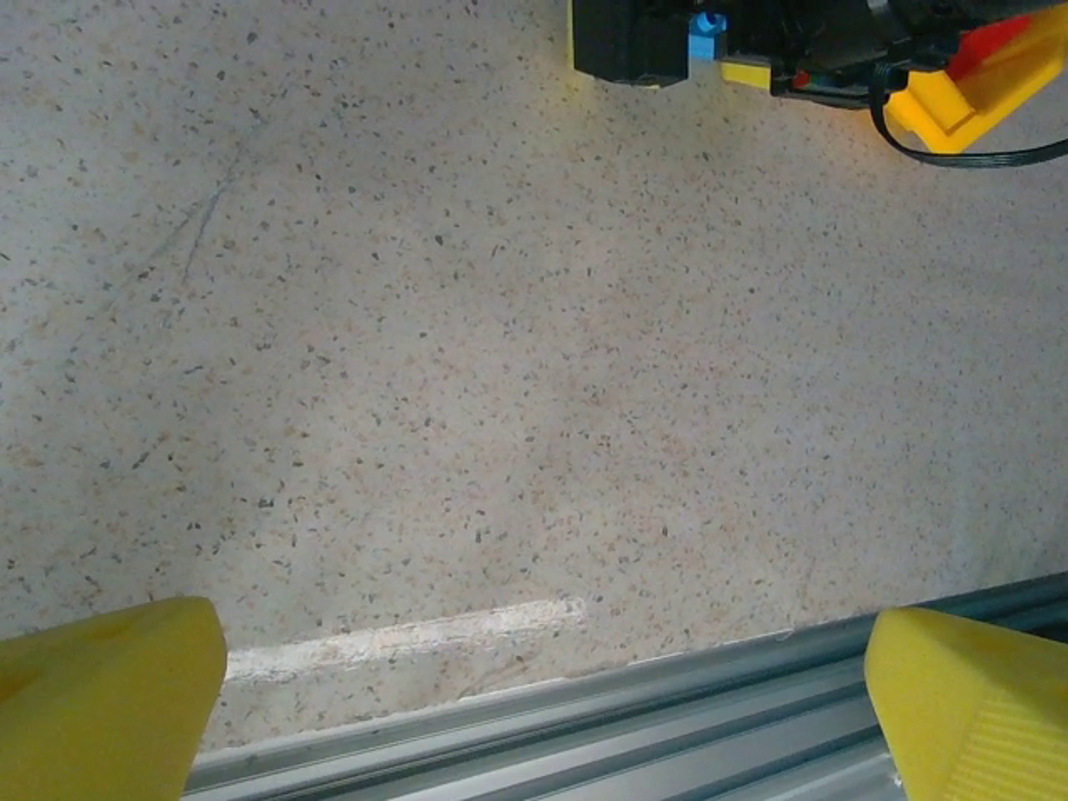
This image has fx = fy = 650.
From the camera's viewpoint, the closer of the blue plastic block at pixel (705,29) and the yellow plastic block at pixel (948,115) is the blue plastic block.
